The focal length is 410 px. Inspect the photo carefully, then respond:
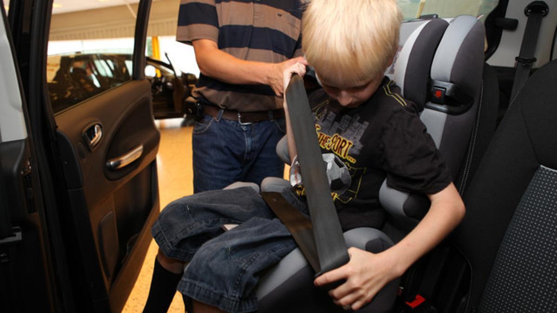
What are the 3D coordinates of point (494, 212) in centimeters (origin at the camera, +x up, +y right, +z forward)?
(-13, 50, 95)

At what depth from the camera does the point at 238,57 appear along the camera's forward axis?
1330mm

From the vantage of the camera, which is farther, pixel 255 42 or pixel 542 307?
pixel 255 42

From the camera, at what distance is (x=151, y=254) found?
6.76ft

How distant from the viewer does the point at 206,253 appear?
2.58 feet

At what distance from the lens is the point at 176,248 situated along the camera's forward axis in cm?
89

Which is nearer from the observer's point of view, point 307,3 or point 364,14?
point 364,14

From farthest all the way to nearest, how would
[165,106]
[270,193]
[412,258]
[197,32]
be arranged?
[165,106] → [197,32] → [270,193] → [412,258]

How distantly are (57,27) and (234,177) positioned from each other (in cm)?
86

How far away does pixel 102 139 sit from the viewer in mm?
1275

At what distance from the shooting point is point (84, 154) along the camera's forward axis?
1164mm

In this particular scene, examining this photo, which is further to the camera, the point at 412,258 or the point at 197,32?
the point at 197,32

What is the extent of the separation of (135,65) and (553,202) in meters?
1.54

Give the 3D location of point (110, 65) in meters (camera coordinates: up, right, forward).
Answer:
(0.41, -0.75, 1.85)

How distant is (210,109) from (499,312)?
39.3 inches

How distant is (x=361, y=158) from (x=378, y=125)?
81 millimetres

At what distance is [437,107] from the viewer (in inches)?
37.1

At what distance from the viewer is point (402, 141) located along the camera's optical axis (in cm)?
85

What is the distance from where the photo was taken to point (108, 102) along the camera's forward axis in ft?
4.53

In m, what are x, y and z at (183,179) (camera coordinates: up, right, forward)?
(-0.18, -0.72, 3.11)

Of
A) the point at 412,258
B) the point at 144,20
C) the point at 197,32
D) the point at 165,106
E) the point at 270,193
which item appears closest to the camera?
the point at 412,258

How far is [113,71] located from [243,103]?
798 millimetres

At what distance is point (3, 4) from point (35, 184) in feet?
1.31
